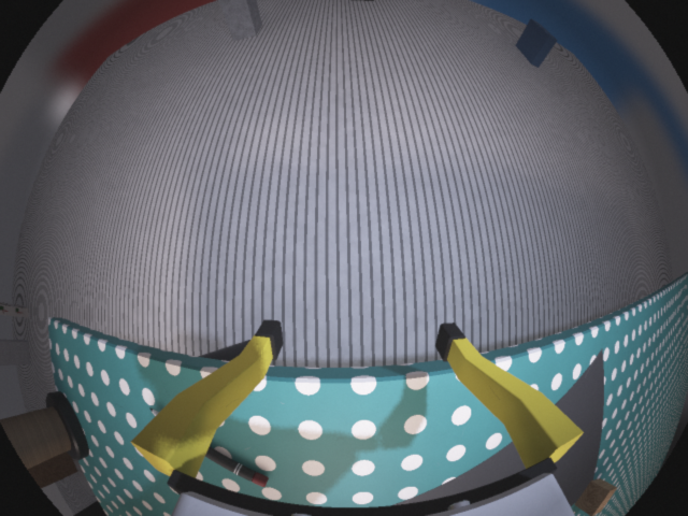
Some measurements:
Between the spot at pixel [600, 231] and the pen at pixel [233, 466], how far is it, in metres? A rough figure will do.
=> 2.00 metres
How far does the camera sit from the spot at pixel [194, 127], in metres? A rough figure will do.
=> 1.01 metres
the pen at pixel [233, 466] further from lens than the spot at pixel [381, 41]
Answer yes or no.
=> no
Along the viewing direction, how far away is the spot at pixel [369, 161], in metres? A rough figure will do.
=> 0.95 metres
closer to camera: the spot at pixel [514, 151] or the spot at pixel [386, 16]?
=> the spot at pixel [514, 151]
